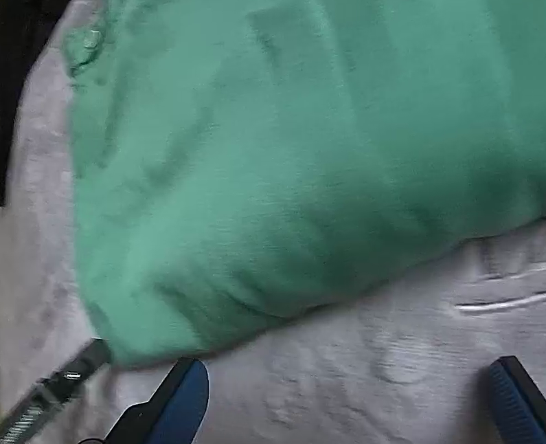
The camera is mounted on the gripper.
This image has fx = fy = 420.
From this vantage point, how far off is the black garment seen at (27, 11)? In centimetres, please. approx. 44.3 cm
Can you tell me which is farther away, the green garment seen at (461, 24) or pixel (331, 168)? pixel (331, 168)
the depth at pixel (26, 307)? In centimetres, please. approx. 56.9 cm
Is pixel (323, 208) nearer the camera than pixel (192, 64) is? Reply YES or NO. YES
Depth to pixel (127, 251), please. In centimetres, please. approx. 22.9 cm
Is the distance from the camera to pixel (470, 308) greater than the distance to pixel (260, 10)? Reply YES or NO. NO
how far apart pixel (331, 168) and the green garment seen at (461, 24)
In centimetres, please. approx. 6.2 cm
what is distance between pixel (323, 208) and pixel (260, 10)
In centimetres, please. approx. 8.7 cm
